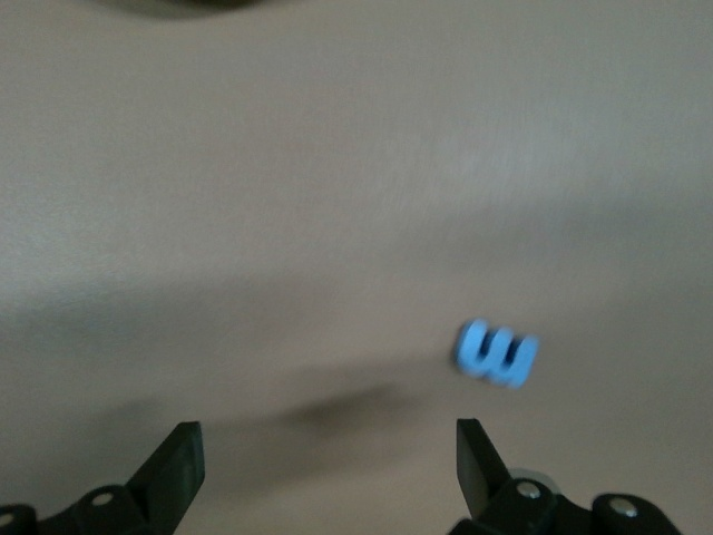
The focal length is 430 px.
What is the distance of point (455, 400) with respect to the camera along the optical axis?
0.721 ft

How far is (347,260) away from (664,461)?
0.202m

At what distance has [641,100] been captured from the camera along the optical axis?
21.7 centimetres

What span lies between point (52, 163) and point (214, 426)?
0.146 meters

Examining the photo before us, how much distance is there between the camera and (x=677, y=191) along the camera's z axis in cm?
22.1

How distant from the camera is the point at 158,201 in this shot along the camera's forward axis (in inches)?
8.00

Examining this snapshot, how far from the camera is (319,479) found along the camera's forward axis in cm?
21.7

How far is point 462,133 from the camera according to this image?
0.211m

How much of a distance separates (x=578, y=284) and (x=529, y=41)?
12.4 cm

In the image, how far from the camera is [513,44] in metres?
0.210

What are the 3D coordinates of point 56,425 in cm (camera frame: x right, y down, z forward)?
(-14.6, 7.5, 20.6)

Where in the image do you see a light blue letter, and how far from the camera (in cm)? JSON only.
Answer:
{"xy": [498, 353], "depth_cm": 21.2}

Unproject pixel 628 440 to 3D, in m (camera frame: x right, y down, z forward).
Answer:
(0.144, 0.091, 0.228)

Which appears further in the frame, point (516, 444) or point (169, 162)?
point (516, 444)

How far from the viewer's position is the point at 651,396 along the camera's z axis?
0.227 meters

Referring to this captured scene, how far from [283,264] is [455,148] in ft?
0.333
